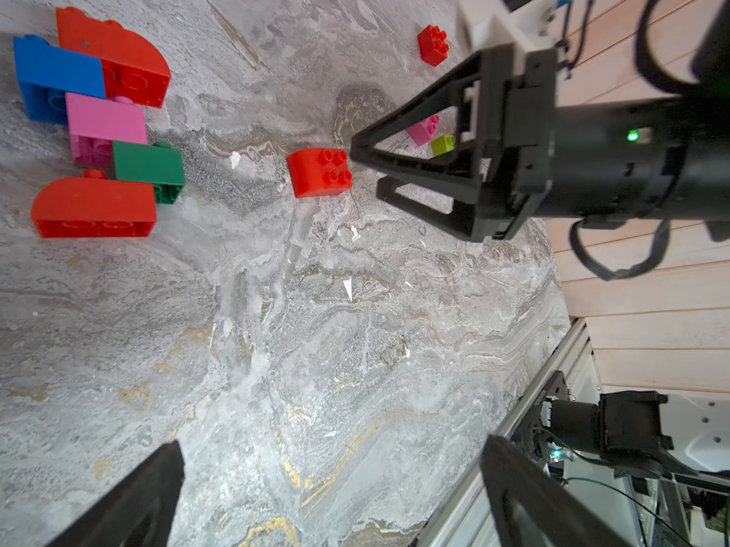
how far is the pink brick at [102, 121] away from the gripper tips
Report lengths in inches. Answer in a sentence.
The separation between the fingertips and the pink brick at [102, 121] measures 6.9 inches.

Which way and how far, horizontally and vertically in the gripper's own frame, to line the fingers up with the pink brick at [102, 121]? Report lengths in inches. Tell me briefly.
It's 4.4 inches left and 3.3 inches up.

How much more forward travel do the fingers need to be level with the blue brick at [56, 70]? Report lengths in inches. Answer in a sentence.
To be level with the blue brick at [56, 70], the gripper must still advance 4.2 inches.

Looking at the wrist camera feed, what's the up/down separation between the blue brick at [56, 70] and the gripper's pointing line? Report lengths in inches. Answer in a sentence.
Viewed through the wrist-mounted camera, the blue brick at [56, 70] is displaced vertically from the gripper's boresight by 4.0 inches up.

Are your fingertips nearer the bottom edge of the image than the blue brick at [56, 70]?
Yes.

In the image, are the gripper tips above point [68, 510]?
Yes.

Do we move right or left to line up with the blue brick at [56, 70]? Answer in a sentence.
With respect to the fingers, the blue brick at [56, 70] is located on the left.

